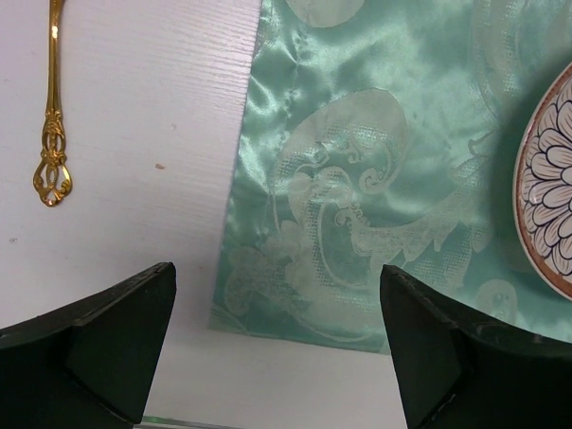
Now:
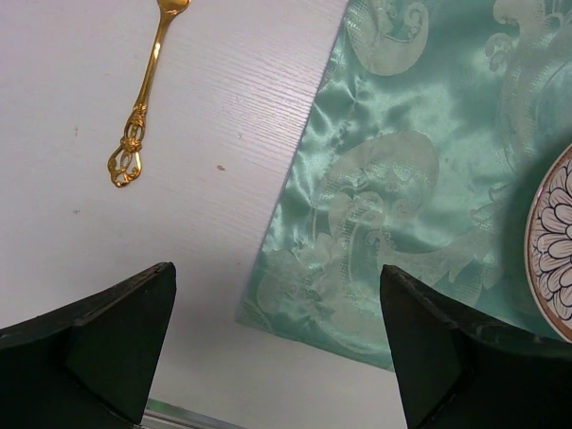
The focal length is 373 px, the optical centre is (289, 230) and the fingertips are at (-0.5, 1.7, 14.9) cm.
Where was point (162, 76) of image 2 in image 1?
[69, 72]
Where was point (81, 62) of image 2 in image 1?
out of view
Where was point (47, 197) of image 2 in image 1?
out of view
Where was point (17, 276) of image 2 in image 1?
out of view
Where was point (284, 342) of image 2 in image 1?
[262, 341]
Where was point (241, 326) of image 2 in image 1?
[214, 332]
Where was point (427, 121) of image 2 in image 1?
[386, 74]
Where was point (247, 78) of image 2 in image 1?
[168, 57]
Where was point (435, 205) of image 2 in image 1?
[408, 169]
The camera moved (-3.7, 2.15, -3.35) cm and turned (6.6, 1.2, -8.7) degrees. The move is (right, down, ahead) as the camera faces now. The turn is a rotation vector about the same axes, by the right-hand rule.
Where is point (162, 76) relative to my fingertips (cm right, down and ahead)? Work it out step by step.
In image 1: (69, 72)
Lens distortion: small
Without the rotation = (69, 72) rotated by (-6.6, -1.2, 8.7) degrees = (91, 88)
Shift in x = 91 − 162 = -71 px
Pixels from centre = 91 − 289 = -198 px
Depth = (focal length × move right − pixels from centre × move ahead) ÷ shift = (373 × (-3.7) − (-198) × (-3.35)) ÷ (-71) = (-1380.1 − 663.3) ÷ (-71) = -2043.4 ÷ (-71) = 28.8 cm
Right of the camera ≈ -9.9 cm
Down from the camera ≈ -12.0 cm
Offset = (right, down, depth) − fingertips = (-9.9, -12.0, 28.8) − (-0.5, 1.7, 14.9) = (-9.4, -13.7, 13.9) cm
Is that point where the fingertips would close? no
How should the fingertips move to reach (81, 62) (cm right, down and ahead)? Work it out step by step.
In image 1: out of view, so can't triangulate
Depth by eye ≈ 28.2 cm
Right of the camera ≈ -15.9 cm
Down from the camera ≈ -12.9 cm
Offset = (right, down, depth) − fingertips = (-15.9, -12.9, 28.2) − (-0.5, 1.7, 14.9) = (-15.4, -14.6, 13.3) cm
Is that point where the fingertips would close? no
